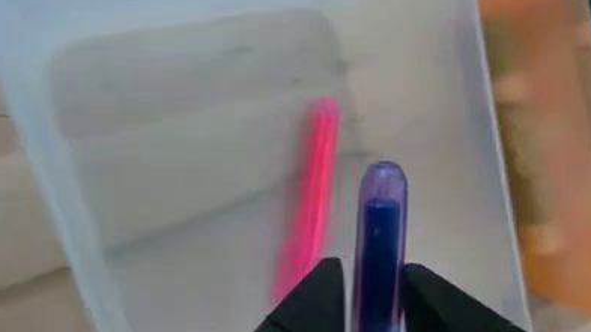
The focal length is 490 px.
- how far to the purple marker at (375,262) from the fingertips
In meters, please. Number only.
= 0.011
